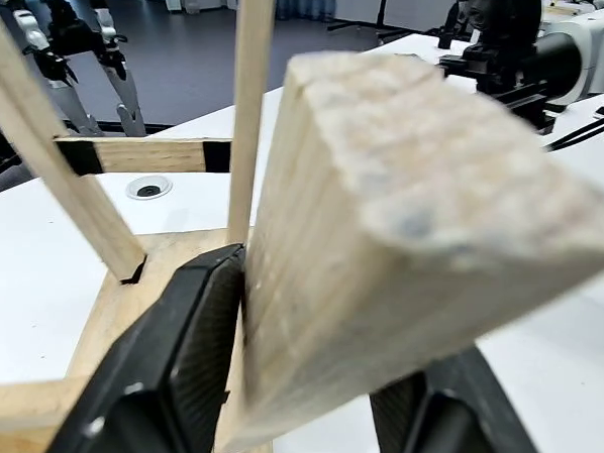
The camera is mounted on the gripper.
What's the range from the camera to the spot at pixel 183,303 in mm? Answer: 62 mm
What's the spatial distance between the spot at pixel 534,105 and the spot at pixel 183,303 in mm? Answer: 297 mm
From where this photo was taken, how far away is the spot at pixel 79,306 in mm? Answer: 278 mm
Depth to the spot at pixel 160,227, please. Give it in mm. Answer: 363 mm
